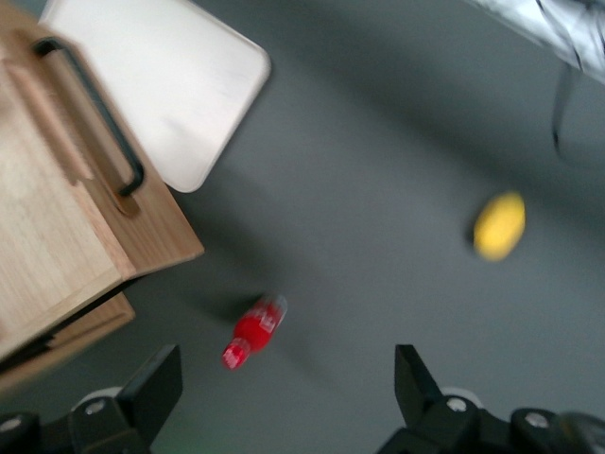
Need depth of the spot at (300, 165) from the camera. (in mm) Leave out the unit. 594
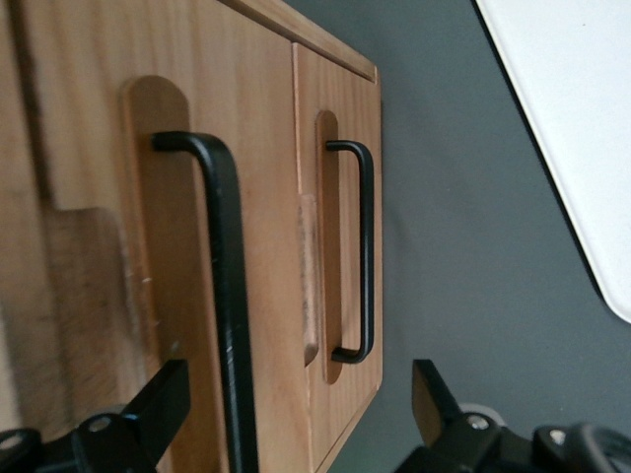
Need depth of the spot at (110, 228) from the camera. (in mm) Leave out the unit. 134
